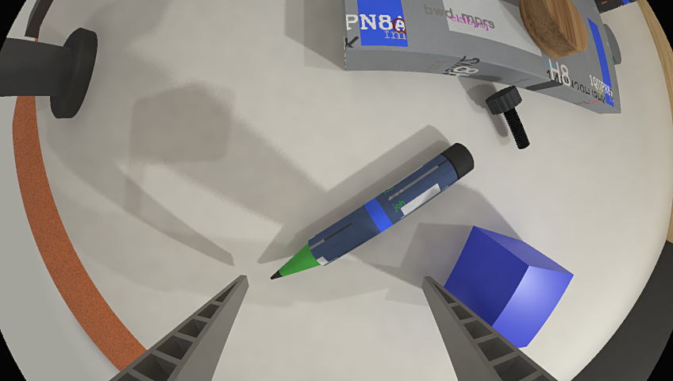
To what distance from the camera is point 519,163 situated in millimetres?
102

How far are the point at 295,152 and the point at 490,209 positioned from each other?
0.362 feet

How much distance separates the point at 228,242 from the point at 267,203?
35 millimetres

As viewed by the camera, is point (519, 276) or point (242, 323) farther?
point (242, 323)

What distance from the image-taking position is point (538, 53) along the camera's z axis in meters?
0.064

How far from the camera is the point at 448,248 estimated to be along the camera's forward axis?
4.44 inches

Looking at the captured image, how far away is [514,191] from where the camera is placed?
10.5 centimetres

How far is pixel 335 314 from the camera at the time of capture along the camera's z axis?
124 millimetres

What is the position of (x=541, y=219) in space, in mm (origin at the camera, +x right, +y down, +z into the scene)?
(139, 20, 108)

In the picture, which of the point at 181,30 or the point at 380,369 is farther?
the point at 380,369

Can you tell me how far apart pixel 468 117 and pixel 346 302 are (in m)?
0.123

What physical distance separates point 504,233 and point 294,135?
133mm

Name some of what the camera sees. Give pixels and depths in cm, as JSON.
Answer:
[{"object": "bolt", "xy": [511, 116], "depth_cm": 8.6}, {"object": "marker", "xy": [382, 210], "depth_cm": 9.4}, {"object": "cube", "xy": [507, 284], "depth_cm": 7.0}]

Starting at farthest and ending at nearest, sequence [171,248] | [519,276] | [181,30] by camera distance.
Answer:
[171,248], [181,30], [519,276]

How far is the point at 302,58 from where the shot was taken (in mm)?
95

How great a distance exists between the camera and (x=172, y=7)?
0.086 metres

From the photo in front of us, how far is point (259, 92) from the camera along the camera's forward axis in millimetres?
99

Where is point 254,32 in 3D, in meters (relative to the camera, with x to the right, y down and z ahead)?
(-0.043, -0.082, 0.092)
